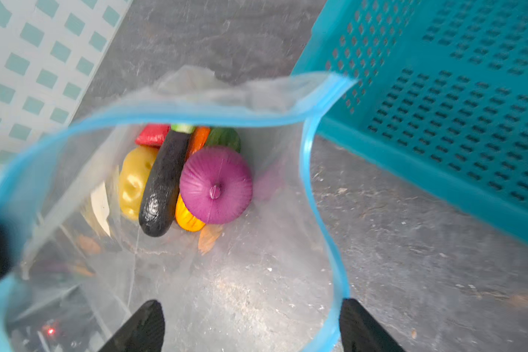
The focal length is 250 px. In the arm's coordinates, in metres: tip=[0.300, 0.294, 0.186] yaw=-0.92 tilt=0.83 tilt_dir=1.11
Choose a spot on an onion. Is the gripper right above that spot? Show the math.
Onion: pixel (215, 185)
Going straight down, the gripper lands at: (326, 272)
Gap right in the image ≈ -0.080 m
Gap up in the image ≈ 0.076 m
Image right, in the arm's axes = (cos(yaw), sin(yaw)) = (cos(-0.92), sin(-0.92)) = (0.606, -0.796)
Image up, in the arm's axes = (-sin(yaw), cos(yaw)) = (0.796, 0.606)
Move = gap right × image right + gap up × image up = -0.080 × (0.606, -0.796) + 0.076 × (0.796, 0.606) = (0.012, 0.110) m
New position = tip + move = (0.300, 0.294) + (0.012, 0.110) = (0.312, 0.404) m
Length of the move = √(0.012² + 0.110²) = 0.111 m
Lined up (within 0.02 m)? 0.111 ≥ 0.02, so no
